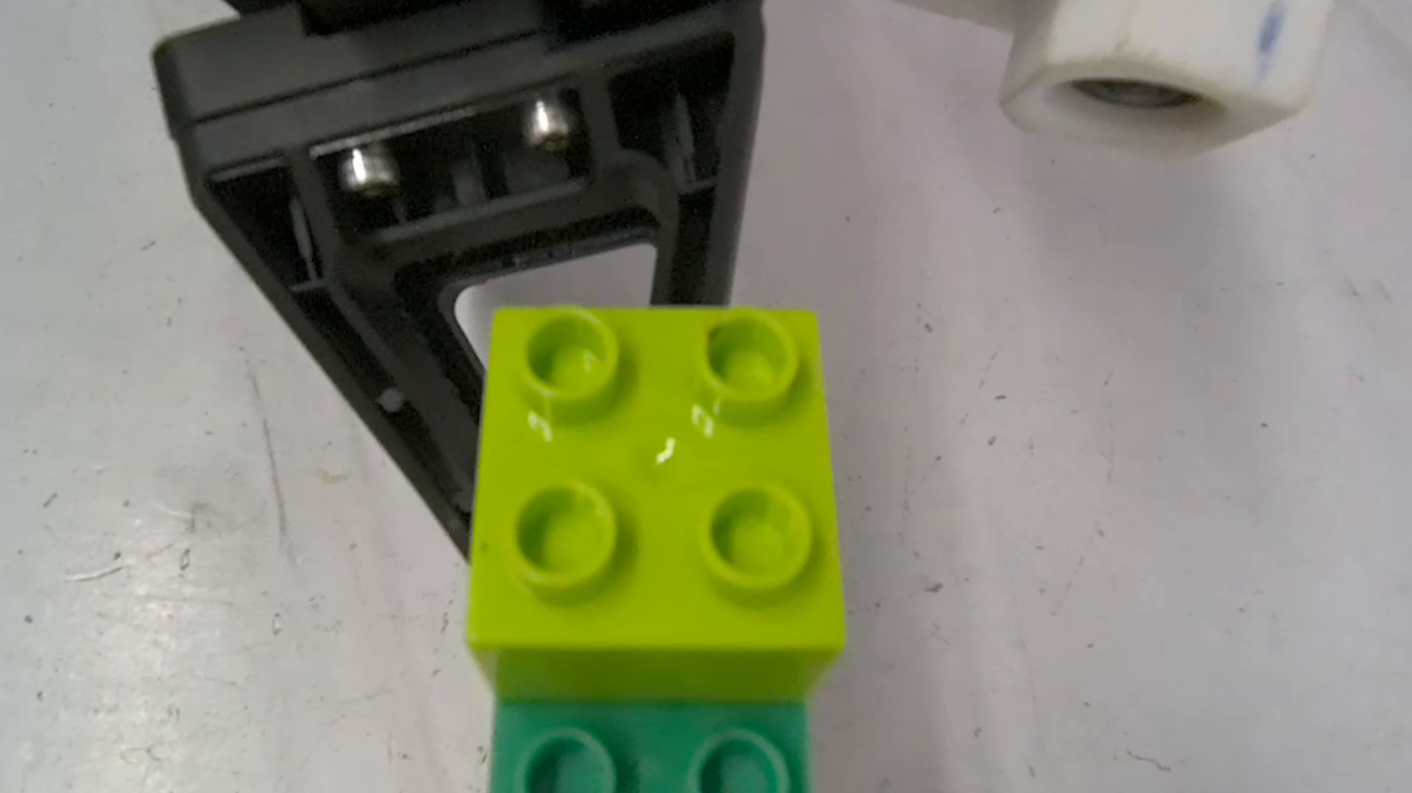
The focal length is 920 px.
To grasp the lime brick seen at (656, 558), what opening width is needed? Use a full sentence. The real-world width of the lime brick seen at (656, 558) is close to 3.2 centimeters.
